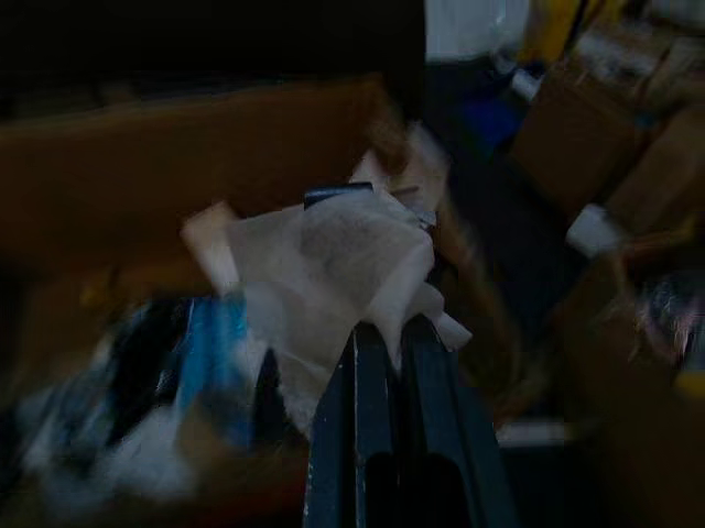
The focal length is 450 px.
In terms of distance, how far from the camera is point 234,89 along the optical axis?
413 mm

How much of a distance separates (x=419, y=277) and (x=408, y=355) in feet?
0.07

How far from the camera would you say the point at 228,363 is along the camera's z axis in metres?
0.36

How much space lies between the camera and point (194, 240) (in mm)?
417

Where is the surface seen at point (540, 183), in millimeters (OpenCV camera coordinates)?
(414, -166, 978)

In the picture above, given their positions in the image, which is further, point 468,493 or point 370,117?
point 370,117

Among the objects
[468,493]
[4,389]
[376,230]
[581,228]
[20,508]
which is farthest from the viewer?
[581,228]

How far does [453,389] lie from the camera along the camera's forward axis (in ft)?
0.25

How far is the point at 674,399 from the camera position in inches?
16.64

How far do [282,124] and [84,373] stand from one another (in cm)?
28.8

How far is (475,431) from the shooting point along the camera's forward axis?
7.1cm

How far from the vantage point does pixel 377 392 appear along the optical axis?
0.08 m

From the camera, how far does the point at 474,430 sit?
0.233 ft

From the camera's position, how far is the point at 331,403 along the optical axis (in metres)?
0.08

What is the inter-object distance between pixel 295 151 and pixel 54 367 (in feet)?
0.99

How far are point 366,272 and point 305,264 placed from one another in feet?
0.10

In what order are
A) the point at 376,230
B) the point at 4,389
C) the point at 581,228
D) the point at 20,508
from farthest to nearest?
the point at 581,228
the point at 4,389
the point at 20,508
the point at 376,230

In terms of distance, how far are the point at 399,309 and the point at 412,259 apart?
13mm

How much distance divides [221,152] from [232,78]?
0.07 m

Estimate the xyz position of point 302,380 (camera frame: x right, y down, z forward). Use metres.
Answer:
(-0.014, 0.034, 0.126)

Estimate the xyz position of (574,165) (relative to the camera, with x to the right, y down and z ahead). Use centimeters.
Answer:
(44.5, -18.6, 88.8)

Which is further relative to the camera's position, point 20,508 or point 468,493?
point 20,508

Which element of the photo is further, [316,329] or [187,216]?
[187,216]
